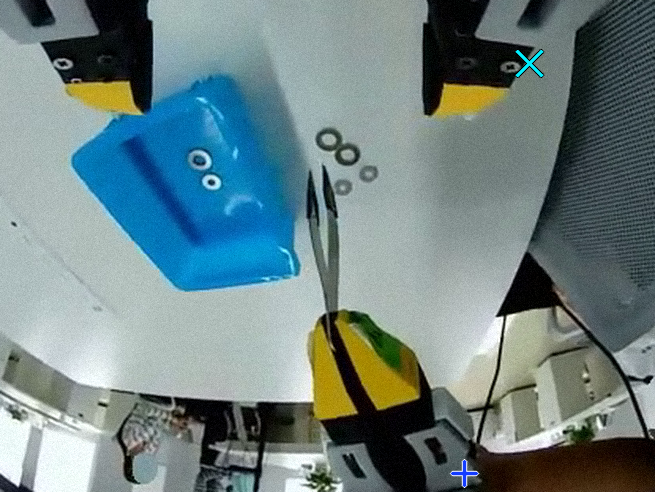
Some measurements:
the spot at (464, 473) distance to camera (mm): 138
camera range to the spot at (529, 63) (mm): 181
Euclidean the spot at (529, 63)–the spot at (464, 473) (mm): 263
